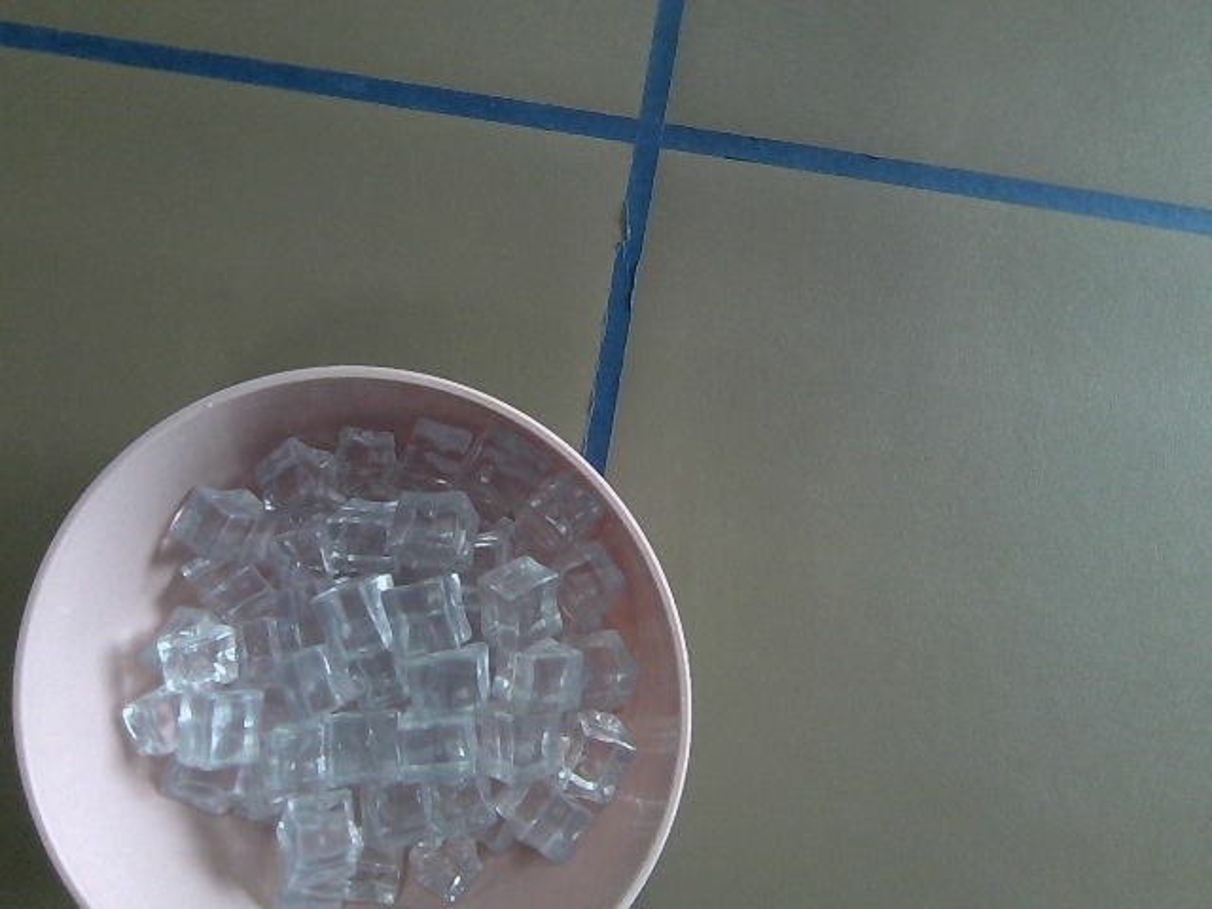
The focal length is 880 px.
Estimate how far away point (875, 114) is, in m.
0.350
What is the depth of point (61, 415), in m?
0.358
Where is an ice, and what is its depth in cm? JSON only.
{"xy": [519, 614], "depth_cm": 29.4}
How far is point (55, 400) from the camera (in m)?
0.358
